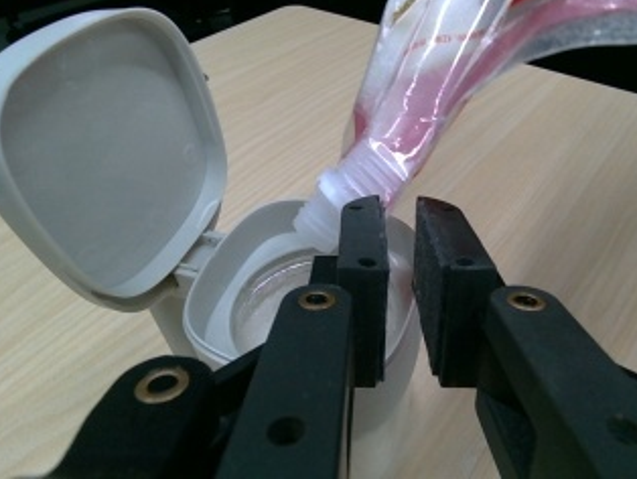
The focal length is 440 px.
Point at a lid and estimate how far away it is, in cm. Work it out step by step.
Pixel: (92, 139)
Endpoints: (35, 33), (175, 266)
Span in the image = √((175 - 35)² + (266 - 33)²) = 272 px
Actual span ≈ 7.5 cm
Distance from the camera = focal length × actual span / span in the image = 440 × 7.5 / 272 = 12.1 cm
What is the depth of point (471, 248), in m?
0.088
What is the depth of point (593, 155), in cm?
36.4
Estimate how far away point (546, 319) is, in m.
0.070
